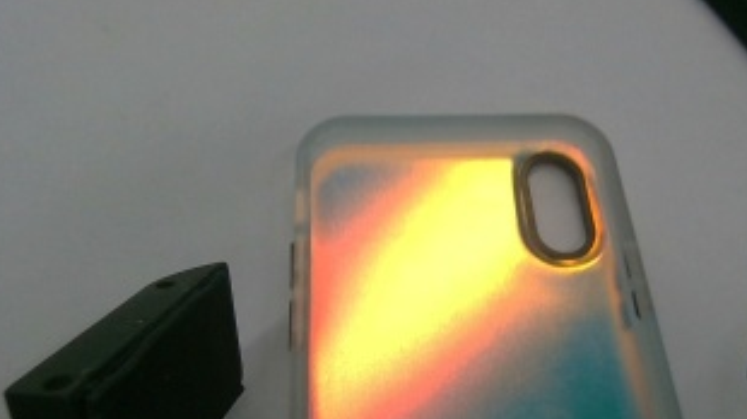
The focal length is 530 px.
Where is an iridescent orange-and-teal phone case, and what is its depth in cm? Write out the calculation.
Pixel: (471, 384)
Edges: (290, 338), (659, 338)
Size in pixels = 659 - 290 = 369 px
Actual size ≈ 8.1 cm
Distance = focal length × actual size / size in pixels = 530 × 8.1 / 369 = 11.6 cm
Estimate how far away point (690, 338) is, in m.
0.119
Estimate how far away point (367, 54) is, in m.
0.146
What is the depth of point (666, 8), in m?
0.166
